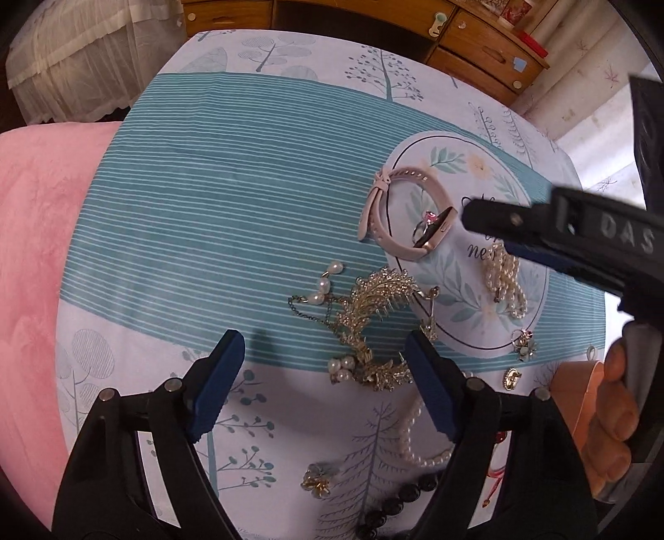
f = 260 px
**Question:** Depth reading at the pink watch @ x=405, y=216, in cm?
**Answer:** 17.1 cm

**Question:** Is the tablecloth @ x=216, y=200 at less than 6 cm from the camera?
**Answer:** no

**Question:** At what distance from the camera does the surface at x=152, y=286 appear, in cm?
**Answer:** 13.0 cm

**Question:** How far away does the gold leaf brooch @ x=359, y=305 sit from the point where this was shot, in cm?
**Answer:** 13.8 cm

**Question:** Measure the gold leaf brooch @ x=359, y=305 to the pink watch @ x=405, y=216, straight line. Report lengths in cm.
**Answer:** 7.5 cm

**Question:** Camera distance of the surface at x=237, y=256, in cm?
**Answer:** 14.5 cm

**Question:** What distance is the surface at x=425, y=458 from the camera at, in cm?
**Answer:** 12.9 cm

